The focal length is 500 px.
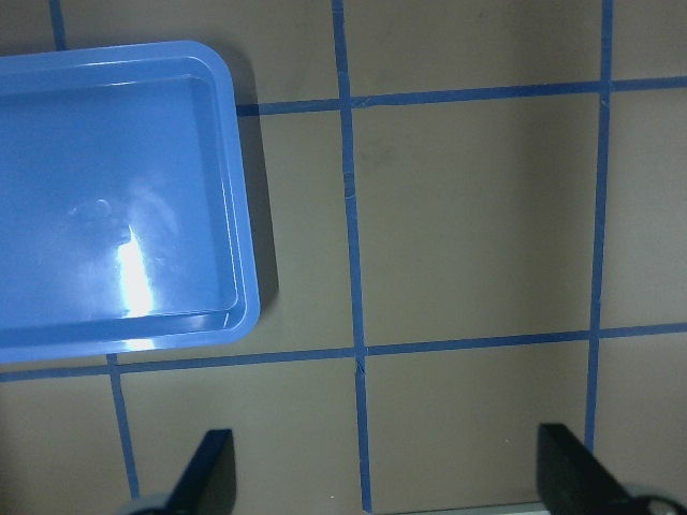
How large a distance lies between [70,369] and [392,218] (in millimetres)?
355

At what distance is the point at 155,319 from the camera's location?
0.486 metres

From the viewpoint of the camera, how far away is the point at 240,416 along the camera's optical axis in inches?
20.34

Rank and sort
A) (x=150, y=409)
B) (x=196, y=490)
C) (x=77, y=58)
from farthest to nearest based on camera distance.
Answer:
(x=150, y=409) > (x=77, y=58) > (x=196, y=490)

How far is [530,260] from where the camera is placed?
49.0 cm

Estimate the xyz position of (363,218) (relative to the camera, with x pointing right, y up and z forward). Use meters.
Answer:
(0.017, 0.037, 0.476)

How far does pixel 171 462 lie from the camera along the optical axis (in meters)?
0.526

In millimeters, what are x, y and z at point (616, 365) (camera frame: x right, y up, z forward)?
(281, -112, 516)

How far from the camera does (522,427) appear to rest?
528 mm

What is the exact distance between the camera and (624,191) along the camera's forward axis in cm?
47.7

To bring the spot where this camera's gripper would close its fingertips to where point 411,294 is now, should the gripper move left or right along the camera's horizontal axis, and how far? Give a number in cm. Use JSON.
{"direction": "right", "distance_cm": 5.3}

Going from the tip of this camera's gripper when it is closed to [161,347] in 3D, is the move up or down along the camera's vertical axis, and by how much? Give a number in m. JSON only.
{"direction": "down", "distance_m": 0.026}

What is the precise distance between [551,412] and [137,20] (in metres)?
0.551

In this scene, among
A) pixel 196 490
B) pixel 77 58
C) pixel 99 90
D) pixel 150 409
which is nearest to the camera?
pixel 196 490

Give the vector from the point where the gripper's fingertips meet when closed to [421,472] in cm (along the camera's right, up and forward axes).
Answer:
(6.9, -17.4, 37.7)

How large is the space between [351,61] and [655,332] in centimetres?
40.5

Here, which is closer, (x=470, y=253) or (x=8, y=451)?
(x=470, y=253)

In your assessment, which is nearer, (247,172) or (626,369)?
(247,172)

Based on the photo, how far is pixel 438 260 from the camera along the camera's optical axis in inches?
19.18

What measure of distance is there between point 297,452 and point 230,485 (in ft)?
1.354

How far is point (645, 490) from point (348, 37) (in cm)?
57.1

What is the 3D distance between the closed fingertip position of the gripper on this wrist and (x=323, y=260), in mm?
330

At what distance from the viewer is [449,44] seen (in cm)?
44.5

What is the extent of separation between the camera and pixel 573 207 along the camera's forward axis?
18.88 inches

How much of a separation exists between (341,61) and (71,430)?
45.7 centimetres

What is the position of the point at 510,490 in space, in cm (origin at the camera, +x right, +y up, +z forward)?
(18.0, -25.5, 54.5)

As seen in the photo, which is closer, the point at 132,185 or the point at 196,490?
the point at 196,490
